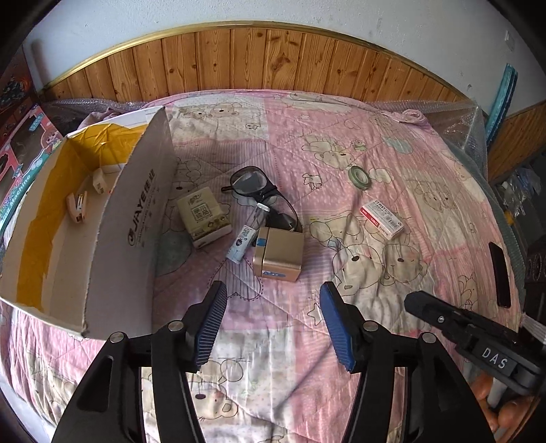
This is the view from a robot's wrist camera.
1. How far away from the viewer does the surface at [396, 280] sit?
26.1cm
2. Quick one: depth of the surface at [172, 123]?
41.4cm
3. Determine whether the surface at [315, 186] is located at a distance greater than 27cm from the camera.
yes
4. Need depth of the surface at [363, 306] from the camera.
23.9cm
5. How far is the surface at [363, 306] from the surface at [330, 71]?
60.2cm
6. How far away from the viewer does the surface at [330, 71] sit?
45.9cm
